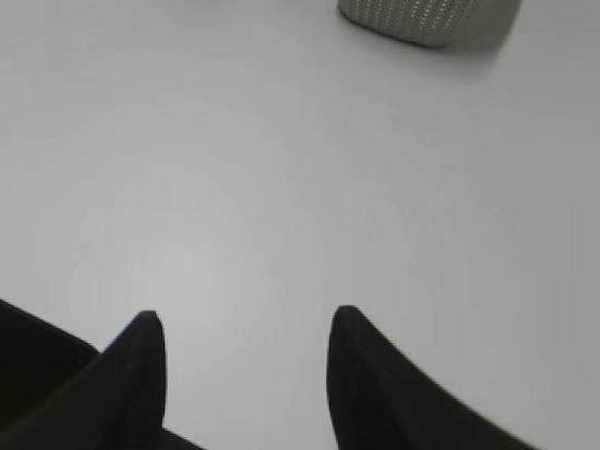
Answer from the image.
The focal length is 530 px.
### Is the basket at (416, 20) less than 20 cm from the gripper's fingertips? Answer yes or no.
No.

